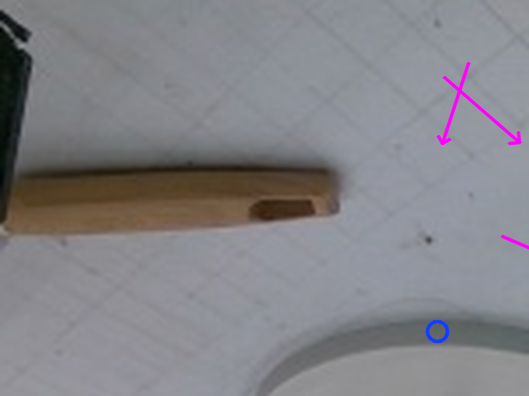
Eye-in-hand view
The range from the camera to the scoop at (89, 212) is 10.9 inches.
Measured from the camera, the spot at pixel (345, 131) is 9.8 inches away.
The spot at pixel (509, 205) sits 9.9 inches from the camera.
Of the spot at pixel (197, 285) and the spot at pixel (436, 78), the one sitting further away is the spot at pixel (197, 285).
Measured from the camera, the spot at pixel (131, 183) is 10.8 inches away.
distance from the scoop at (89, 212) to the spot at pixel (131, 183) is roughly 0.7 inches
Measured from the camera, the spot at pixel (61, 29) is 9.8 inches away.
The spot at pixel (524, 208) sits 10.0 inches from the camera.
